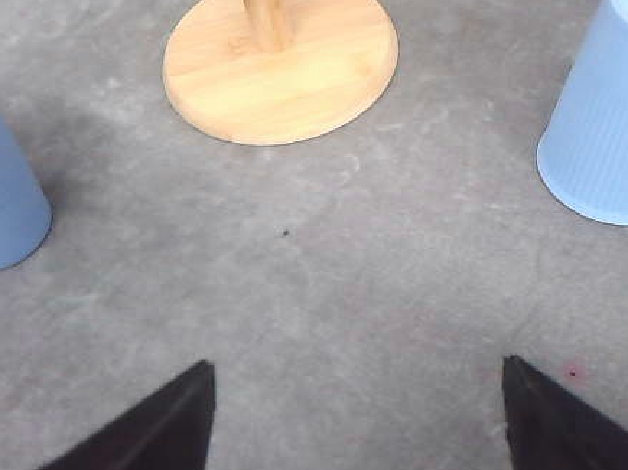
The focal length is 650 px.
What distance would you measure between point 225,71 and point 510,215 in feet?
0.63

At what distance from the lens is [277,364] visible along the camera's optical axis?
1.017 ft

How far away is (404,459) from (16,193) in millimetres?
228

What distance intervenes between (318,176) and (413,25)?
0.14 m

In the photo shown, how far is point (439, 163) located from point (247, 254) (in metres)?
0.12

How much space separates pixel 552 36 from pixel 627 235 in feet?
0.49

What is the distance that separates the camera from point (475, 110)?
0.38 m

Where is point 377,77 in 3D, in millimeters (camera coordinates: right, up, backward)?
(38, 95, -388)

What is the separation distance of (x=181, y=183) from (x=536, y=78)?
22.0cm

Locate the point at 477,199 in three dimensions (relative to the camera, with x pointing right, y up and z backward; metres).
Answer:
(0.087, 0.019, -0.345)

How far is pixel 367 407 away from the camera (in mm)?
292

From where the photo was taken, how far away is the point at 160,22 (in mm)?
460

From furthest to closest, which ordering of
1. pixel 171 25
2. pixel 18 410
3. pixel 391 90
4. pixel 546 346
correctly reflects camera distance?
pixel 171 25 > pixel 391 90 > pixel 18 410 > pixel 546 346

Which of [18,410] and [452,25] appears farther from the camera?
[452,25]

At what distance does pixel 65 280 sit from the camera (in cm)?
35.3

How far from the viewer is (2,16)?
0.48 m

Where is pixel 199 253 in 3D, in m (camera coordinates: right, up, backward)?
(-0.060, -0.010, -0.350)

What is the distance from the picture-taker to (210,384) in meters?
0.12

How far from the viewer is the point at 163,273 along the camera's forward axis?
0.35 m

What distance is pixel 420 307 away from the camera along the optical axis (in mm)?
315

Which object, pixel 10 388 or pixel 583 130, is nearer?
pixel 583 130

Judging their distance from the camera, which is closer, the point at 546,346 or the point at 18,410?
the point at 546,346

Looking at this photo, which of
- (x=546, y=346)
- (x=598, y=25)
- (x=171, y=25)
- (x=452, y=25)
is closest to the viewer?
(x=598, y=25)
